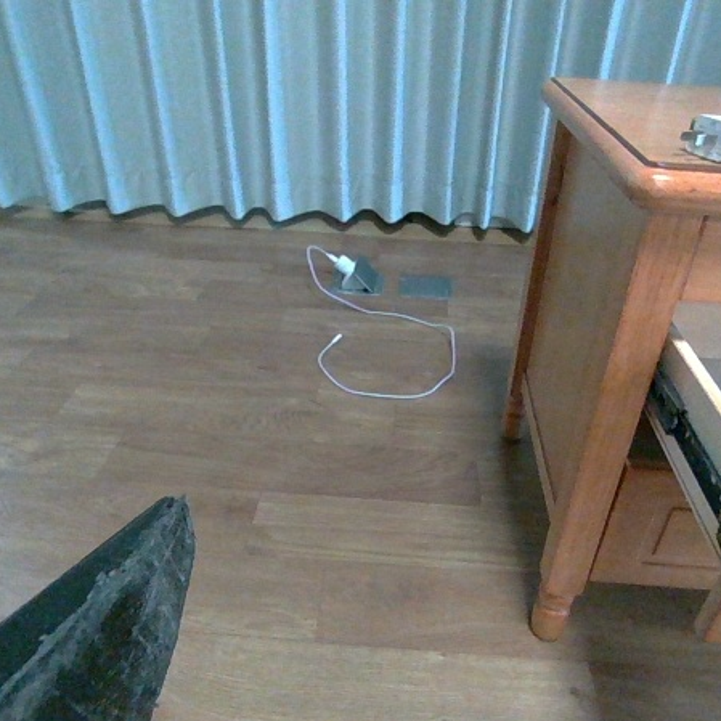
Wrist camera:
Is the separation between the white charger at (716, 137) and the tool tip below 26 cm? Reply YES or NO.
NO.
